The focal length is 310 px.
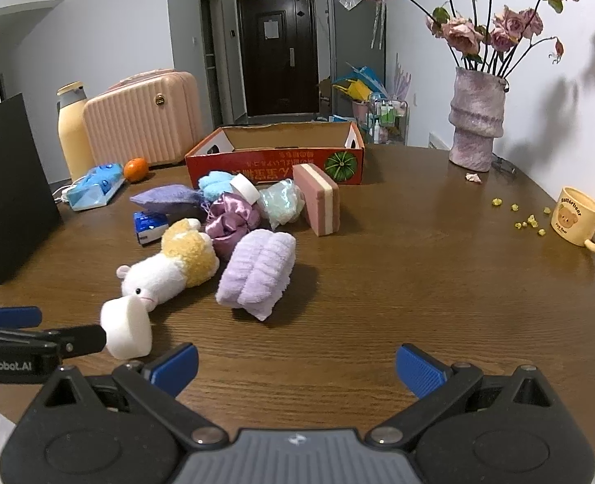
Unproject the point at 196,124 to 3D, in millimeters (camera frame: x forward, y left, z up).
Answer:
(746, 268, 320)

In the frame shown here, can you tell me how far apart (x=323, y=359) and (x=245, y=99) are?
5.14m

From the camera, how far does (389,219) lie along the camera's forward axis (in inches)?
17.74

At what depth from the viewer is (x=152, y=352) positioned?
0.27 metres

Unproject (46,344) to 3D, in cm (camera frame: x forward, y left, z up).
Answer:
(11.6, 13.6, -5.0)

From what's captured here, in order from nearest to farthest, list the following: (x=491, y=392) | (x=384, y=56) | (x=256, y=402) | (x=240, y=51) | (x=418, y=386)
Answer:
(x=491, y=392), (x=418, y=386), (x=256, y=402), (x=384, y=56), (x=240, y=51)

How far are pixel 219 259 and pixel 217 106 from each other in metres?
3.97

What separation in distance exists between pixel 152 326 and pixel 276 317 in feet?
0.45

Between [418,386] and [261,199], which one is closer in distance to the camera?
[418,386]

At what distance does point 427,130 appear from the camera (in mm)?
1605

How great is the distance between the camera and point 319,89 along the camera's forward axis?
4.34 metres

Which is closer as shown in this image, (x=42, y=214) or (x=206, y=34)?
(x=42, y=214)

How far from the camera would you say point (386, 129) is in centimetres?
207.2

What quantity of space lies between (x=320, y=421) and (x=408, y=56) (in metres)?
2.35

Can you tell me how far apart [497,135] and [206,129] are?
11.141 ft

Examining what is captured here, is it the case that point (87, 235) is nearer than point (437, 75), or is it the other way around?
point (87, 235)

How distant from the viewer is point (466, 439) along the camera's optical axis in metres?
0.05

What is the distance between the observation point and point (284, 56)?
13.825 ft

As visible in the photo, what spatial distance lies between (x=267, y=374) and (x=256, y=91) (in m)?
5.09

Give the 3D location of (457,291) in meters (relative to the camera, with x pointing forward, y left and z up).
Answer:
(0.318, -0.187, -0.054)

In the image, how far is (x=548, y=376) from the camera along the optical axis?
0.679 ft

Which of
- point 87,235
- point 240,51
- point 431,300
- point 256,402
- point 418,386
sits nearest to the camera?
point 418,386

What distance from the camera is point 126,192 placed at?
62.4cm
